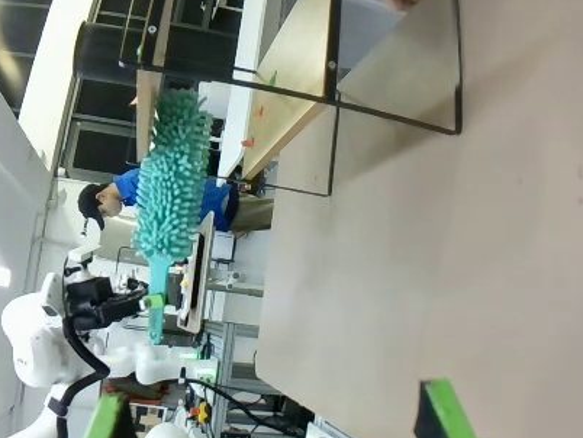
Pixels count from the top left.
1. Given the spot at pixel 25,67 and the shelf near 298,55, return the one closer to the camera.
Of the two, the spot at pixel 25,67 and the shelf near 298,55, the one nearest the camera is the shelf near 298,55.
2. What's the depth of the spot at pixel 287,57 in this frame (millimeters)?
Relative to the camera, the spot at pixel 287,57 sits at a depth of 632 mm.
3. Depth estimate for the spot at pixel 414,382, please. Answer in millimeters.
Measured from the camera, the spot at pixel 414,382 is 553 mm away.
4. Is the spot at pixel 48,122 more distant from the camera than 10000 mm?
no
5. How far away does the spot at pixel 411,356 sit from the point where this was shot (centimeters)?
From the viewpoint of this photo, the spot at pixel 411,356 is 57 cm away.
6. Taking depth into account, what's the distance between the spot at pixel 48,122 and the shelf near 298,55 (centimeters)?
The direct distance between the spot at pixel 48,122 and the shelf near 298,55 works out to 548 cm.
